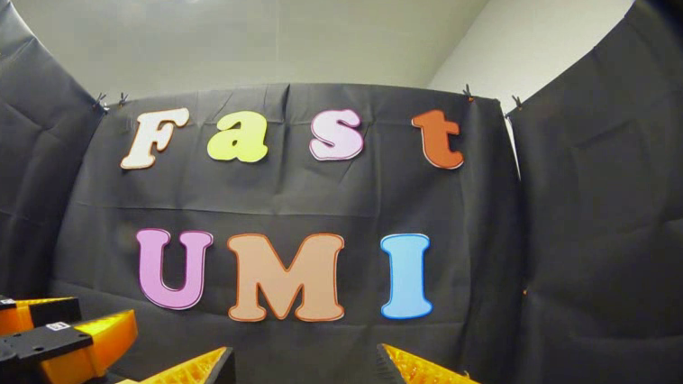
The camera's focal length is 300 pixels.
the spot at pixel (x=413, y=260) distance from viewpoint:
0.888 m.
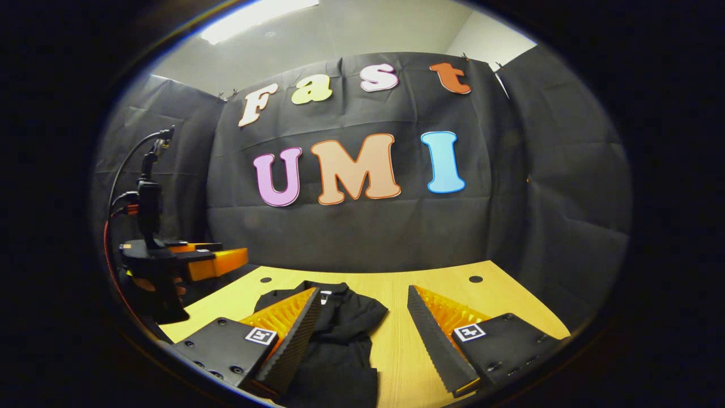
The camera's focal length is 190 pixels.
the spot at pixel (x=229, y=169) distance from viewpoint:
0.869 m.
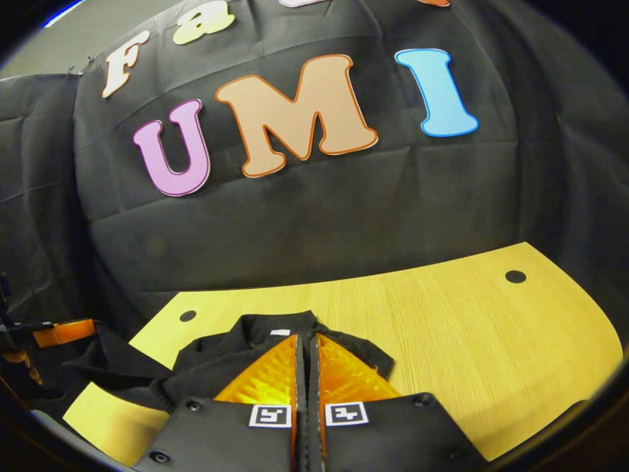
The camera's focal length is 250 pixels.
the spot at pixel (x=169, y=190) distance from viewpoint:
0.666 m.
